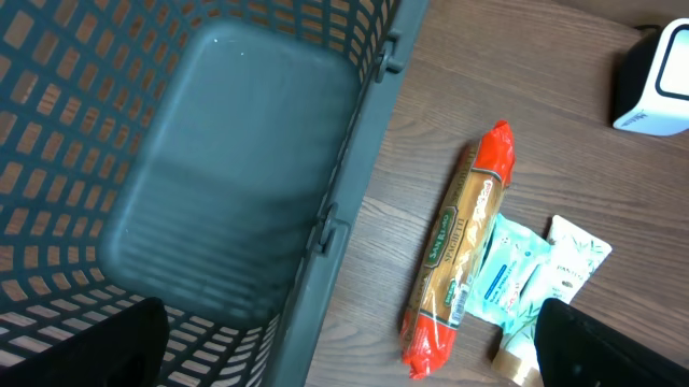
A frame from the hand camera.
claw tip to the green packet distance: 15.4 inches.
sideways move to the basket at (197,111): 7.5 inches to the left.
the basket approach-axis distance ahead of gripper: 14.7 inches.
